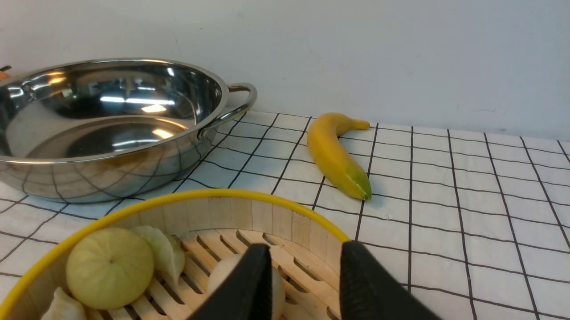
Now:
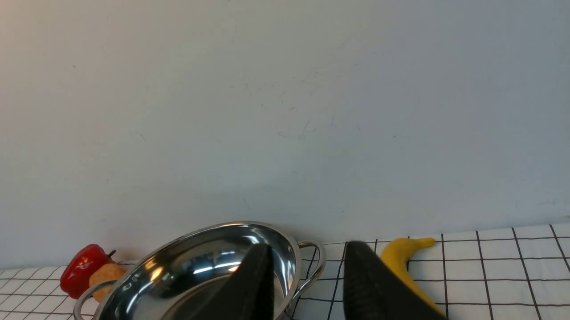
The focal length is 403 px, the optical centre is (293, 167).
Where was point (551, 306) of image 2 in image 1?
[470, 190]
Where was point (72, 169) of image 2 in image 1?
out of view
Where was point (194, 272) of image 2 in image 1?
[101, 98]
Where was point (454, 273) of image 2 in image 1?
[382, 152]
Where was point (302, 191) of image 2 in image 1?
[245, 41]
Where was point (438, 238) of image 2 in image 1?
[373, 125]
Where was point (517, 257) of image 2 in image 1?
[447, 150]
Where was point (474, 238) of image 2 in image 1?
[408, 130]
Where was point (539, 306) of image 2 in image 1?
[458, 188]
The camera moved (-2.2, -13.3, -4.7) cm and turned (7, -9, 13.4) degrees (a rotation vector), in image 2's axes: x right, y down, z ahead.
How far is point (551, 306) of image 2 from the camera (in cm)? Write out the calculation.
Same point in image 1: (470, 190)
Lens distortion: small
Corrected for the turn = (470, 190) rotated by (-7, 9, -13.4) degrees = (560, 190)
Parallax in y = 190 - 306 = -116 px
Pixels from centre = 190 - 167 = 23 px
Depth = (focal length * move down - pixels from centre * move ahead) / parallax = (403 * (-13.3) - 23 * (-4.7)) / (-116) = (-5359.9 - (-108.1)) / (-116) = -5251.8 / (-116) = 45.3 cm
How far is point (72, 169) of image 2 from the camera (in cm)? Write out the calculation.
Same point in image 1: out of view, so can't triangulate
Depth by eye ≈ 69.3 cm
